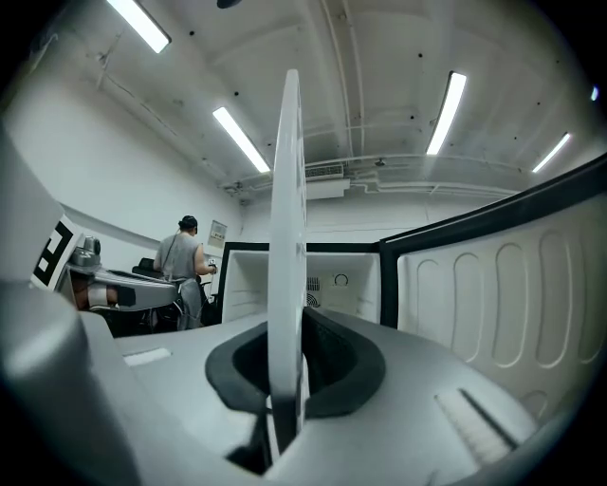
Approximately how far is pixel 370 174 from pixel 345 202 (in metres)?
0.776

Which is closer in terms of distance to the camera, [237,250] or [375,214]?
[237,250]

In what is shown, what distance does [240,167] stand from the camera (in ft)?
8.967

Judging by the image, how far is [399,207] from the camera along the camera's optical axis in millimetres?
2562

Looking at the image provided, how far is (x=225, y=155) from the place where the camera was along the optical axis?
7.805ft

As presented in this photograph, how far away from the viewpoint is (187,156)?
2.083m

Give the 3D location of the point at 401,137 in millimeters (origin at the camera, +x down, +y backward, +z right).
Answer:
(-1895, -1978, 1806)

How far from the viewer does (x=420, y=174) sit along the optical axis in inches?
87.94

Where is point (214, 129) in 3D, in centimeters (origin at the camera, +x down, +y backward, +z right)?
(-185.6, -181.5, -147.2)

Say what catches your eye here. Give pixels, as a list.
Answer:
- thin white upright strip (286,238)

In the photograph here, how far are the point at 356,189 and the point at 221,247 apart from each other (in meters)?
3.296

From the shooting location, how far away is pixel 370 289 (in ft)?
1.023

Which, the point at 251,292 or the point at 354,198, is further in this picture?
the point at 354,198

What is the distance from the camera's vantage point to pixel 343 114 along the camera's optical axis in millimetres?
1707

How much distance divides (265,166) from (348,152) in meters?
1.479

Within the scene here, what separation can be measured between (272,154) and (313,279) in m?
2.827

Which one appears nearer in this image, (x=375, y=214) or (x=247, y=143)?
(x=247, y=143)

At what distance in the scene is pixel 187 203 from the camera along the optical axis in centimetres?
223.9
